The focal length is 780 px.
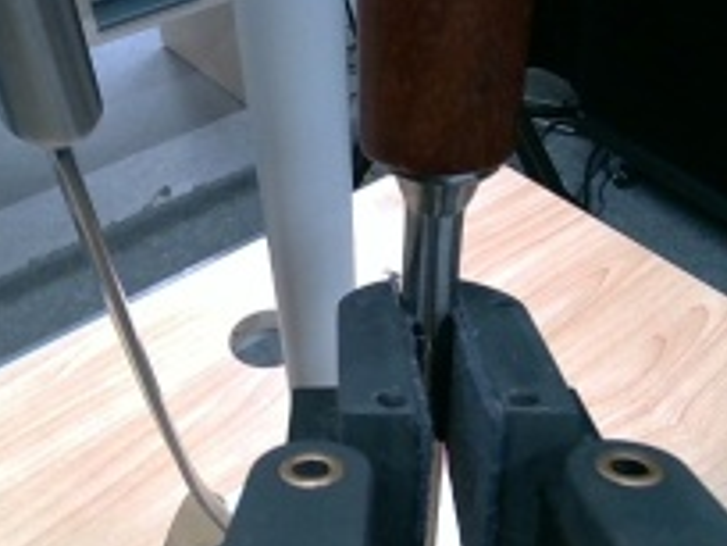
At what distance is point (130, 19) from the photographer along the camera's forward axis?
1.402 metres

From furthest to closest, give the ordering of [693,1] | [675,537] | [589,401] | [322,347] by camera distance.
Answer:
[693,1] → [589,401] → [322,347] → [675,537]

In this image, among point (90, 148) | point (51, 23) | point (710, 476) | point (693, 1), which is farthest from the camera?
point (90, 148)

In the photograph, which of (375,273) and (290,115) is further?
(375,273)

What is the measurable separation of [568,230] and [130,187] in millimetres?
1230

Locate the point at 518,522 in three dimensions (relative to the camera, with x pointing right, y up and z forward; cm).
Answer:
(1.6, -2.5, 7.8)

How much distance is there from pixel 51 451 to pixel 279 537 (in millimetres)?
407

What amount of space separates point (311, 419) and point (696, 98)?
131.3 centimetres

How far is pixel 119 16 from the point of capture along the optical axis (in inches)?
54.59

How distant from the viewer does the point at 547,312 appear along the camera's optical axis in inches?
19.50

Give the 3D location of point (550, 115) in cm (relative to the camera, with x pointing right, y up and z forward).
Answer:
(40.4, 33.8, 170.2)

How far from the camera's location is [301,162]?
5.86 inches

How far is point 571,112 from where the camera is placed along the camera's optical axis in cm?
165.0

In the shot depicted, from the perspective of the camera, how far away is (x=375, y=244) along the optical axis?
54.8 centimetres

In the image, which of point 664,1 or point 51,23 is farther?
point 664,1

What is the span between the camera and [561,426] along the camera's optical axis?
0.076m

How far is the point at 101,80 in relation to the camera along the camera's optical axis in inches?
76.34

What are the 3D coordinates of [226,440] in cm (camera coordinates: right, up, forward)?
(-7.7, -9.4, 42.7)

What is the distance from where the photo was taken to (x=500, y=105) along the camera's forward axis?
82 mm

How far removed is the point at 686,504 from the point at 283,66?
0.323 feet

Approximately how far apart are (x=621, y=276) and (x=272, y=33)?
434 mm

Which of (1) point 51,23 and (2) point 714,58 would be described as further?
(2) point 714,58

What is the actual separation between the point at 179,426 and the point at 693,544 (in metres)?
0.402
